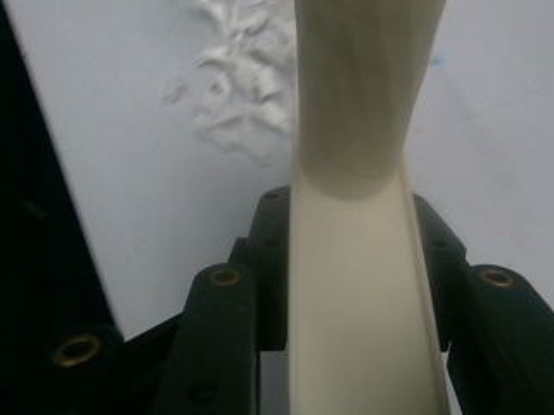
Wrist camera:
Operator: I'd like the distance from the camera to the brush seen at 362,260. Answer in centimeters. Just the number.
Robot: 7.9
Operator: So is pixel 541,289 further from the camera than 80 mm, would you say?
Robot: Yes.
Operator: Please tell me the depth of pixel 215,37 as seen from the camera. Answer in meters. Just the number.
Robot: 0.223
